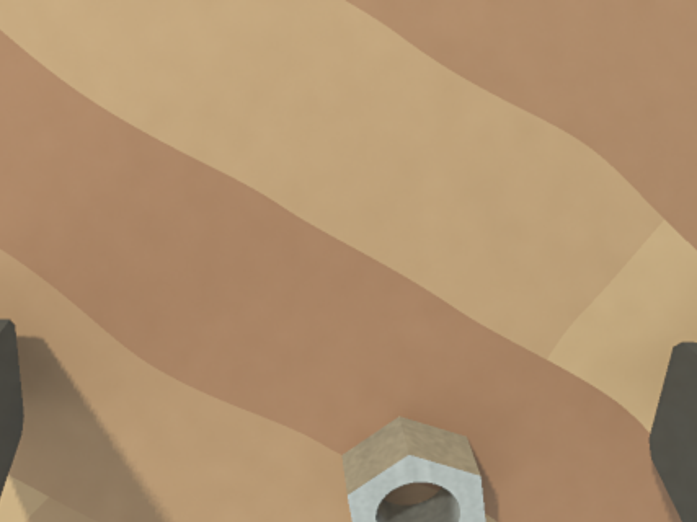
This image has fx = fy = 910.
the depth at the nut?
11.8 cm
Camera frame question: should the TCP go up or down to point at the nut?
down
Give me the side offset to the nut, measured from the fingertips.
right 1.3 cm
